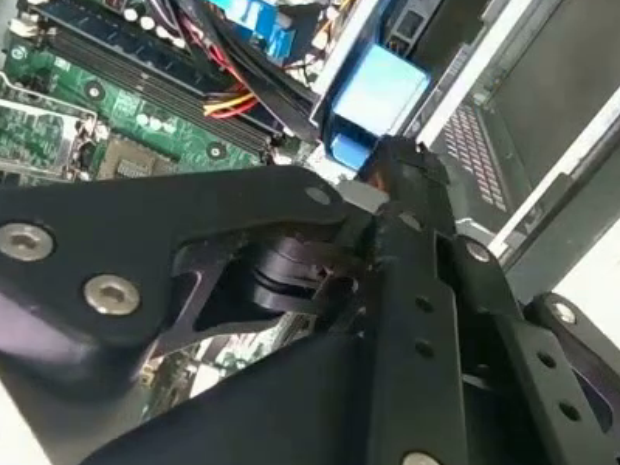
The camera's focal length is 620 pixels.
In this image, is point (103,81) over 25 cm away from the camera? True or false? true
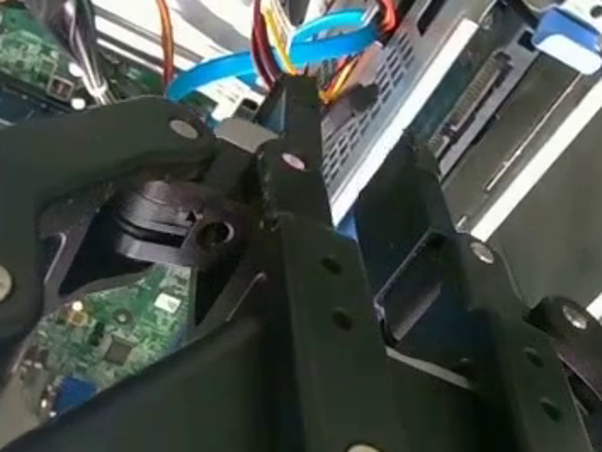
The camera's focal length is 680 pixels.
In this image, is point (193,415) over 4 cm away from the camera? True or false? true
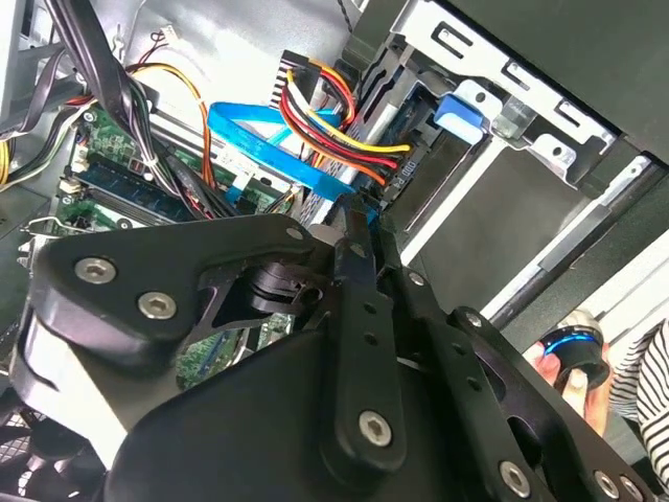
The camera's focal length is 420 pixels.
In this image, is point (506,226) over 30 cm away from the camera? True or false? false
